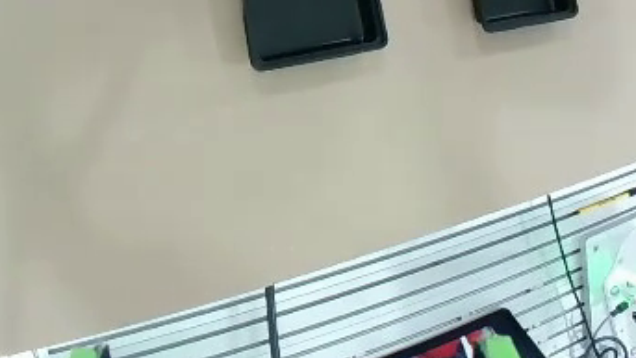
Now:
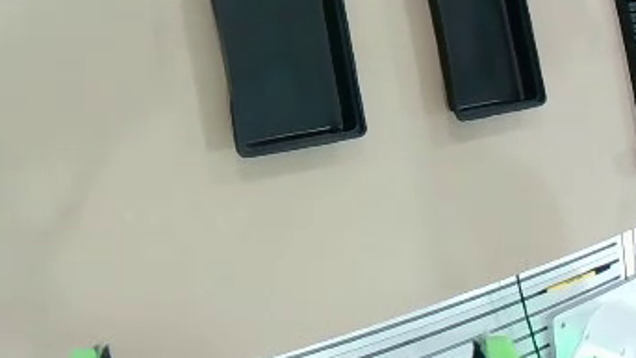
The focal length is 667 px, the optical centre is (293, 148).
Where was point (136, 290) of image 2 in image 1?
[150, 210]
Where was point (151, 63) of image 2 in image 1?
out of view
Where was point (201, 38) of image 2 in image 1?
out of view
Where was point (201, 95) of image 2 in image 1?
[213, 7]
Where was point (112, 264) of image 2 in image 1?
[124, 184]
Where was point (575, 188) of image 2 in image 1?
[608, 105]
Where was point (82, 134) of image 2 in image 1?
[91, 51]
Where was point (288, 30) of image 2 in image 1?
out of view
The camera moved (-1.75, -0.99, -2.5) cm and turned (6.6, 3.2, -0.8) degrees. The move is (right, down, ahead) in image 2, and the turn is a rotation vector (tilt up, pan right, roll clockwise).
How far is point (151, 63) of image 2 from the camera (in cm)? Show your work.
In image 1: out of view, so can't triangulate
Depth ≈ 62.0 cm
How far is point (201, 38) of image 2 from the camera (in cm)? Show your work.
In image 1: out of view, so can't triangulate
Depth ≈ 64.0 cm
